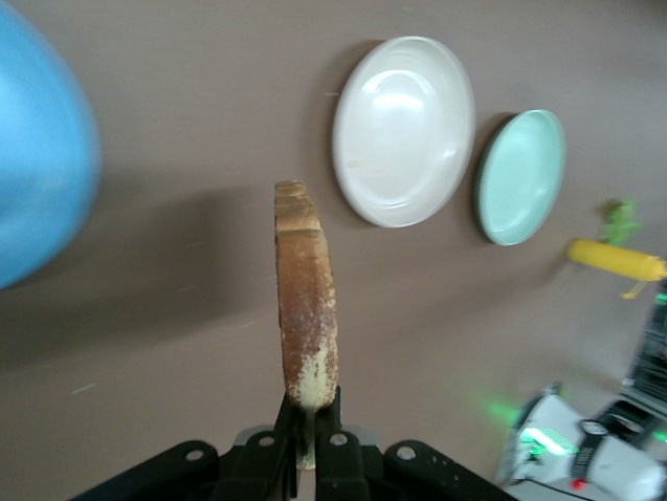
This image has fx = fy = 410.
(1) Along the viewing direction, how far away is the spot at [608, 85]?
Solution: 718 mm
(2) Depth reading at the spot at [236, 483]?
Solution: 91 mm
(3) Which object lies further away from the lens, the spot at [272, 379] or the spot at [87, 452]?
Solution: the spot at [272, 379]
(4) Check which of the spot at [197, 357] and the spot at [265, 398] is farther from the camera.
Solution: the spot at [265, 398]
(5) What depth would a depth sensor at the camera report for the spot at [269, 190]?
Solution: 392 mm
